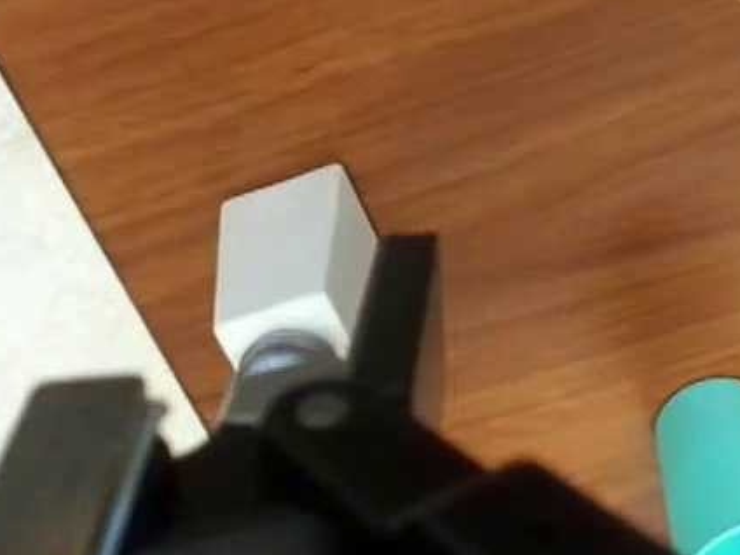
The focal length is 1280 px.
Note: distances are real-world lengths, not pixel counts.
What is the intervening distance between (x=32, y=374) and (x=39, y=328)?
5.8 cm

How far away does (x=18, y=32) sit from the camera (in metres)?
0.341

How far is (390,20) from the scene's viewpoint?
1.093ft

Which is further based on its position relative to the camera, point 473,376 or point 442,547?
point 473,376

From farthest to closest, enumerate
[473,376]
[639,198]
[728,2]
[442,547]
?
[473,376]
[639,198]
[728,2]
[442,547]

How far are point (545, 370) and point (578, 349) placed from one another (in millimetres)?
13

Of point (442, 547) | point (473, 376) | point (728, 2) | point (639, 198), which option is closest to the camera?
point (442, 547)

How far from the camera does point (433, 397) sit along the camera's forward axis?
14.1 cm

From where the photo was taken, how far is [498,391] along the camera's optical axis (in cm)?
39.6

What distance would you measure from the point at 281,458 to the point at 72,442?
17mm

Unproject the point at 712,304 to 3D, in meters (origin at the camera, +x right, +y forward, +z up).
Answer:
(0.102, 0.376, -0.009)

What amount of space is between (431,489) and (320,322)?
0.687 feet

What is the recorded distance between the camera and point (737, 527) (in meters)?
0.342

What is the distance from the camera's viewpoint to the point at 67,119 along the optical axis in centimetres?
35.5

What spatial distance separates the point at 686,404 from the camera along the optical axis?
38.8 cm

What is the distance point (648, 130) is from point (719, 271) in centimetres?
5.3

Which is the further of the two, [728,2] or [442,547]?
[728,2]

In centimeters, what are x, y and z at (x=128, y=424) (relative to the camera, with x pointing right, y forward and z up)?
(-2.0, 11.6, -1.2)

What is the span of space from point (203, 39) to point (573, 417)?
0.162 meters

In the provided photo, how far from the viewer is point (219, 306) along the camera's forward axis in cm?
32.3

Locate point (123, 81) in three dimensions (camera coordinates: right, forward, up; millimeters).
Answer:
(-64, 347, 52)

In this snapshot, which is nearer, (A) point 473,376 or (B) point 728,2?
(B) point 728,2

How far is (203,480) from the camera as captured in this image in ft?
0.389
